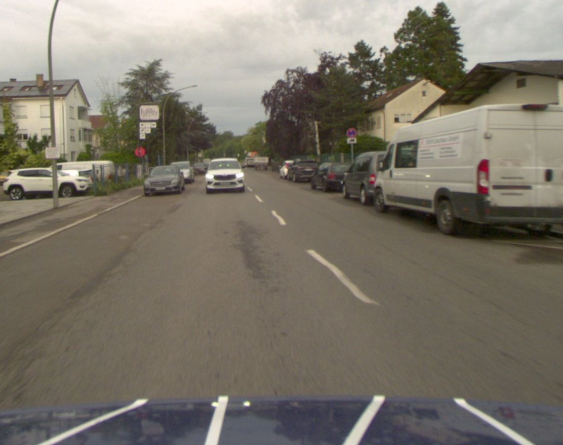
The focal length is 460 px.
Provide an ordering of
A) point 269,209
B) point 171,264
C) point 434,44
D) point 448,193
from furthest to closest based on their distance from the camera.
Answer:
point 434,44 → point 269,209 → point 448,193 → point 171,264

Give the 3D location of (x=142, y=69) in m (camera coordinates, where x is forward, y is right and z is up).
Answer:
(55.41, -18.14, 19.52)

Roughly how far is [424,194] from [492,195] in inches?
91.1

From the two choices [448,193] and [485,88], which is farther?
[485,88]

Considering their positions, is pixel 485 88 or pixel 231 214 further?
pixel 485 88

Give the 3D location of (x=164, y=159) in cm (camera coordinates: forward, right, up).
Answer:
(4655, -1251, 652)

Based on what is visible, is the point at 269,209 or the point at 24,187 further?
the point at 24,187

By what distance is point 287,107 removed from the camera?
6155cm

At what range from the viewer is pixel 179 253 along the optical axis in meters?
8.36

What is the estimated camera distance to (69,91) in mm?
50920

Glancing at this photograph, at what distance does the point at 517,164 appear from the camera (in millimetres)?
8555

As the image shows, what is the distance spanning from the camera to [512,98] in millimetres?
29892

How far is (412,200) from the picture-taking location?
11.5 meters

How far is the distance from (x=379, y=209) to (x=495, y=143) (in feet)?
17.8

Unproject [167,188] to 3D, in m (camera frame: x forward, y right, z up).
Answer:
(21.30, -5.52, 1.59)

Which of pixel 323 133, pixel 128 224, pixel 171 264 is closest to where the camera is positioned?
pixel 171 264

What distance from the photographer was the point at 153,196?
21.9 metres

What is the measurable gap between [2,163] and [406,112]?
44382 millimetres

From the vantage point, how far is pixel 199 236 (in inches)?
394

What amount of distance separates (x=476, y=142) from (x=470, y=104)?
2863 centimetres

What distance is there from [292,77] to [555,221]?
55.8 m

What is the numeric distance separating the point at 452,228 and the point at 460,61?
63.6m

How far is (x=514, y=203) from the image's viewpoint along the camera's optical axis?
28.3 feet
